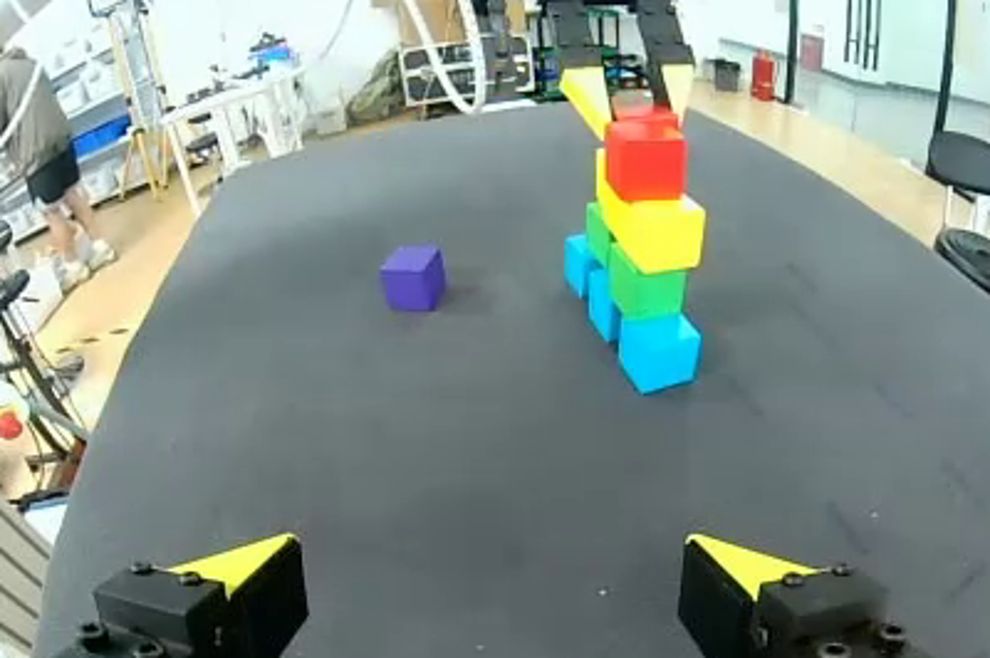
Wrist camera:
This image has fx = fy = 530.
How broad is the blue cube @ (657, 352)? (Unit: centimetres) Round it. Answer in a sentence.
The estimated width of the blue cube @ (657, 352) is 4 centimetres.

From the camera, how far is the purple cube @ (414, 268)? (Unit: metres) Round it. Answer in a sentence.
The purple cube @ (414, 268) is at a depth of 0.31 metres.

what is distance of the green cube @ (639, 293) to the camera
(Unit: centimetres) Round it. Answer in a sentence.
In camera coordinates, the green cube @ (639, 293) has a depth of 24 centimetres.

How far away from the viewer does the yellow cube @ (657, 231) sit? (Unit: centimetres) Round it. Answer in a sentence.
The estimated depth of the yellow cube @ (657, 231) from the camera is 22 centimetres.

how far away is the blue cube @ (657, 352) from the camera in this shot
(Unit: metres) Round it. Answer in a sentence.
The camera is separated from the blue cube @ (657, 352) by 0.24 metres.

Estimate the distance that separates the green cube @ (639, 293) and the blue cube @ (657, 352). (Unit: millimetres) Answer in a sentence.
The estimated distance from the blue cube @ (657, 352) to the green cube @ (639, 293) is 30 millimetres.

